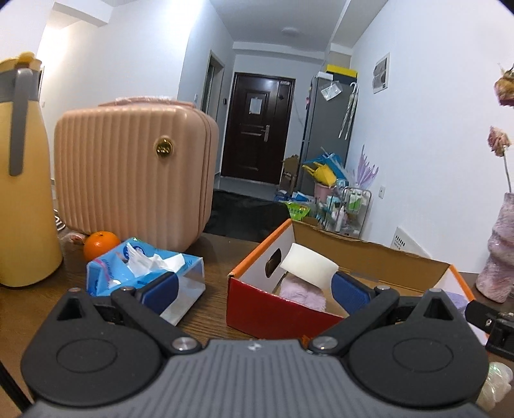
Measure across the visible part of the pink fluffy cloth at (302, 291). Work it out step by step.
True size ≈ 5.1 cm
Edge pixels: (280, 283), (326, 301)
Size in the image = √((326 − 280)² + (301 − 283)²) = 49 px
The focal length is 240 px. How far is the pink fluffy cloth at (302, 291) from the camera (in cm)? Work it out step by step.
Distance = focal length × true size ÷ size in the image = 240 × 5.1 ÷ 49 = 25.0 cm
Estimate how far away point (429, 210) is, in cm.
98.3
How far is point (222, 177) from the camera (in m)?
4.73
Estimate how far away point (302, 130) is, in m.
4.31
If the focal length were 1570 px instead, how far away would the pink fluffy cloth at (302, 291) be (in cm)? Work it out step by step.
Distance = focal length × true size ÷ size in the image = 1570 × 5.1 ÷ 49 = 163.4 cm
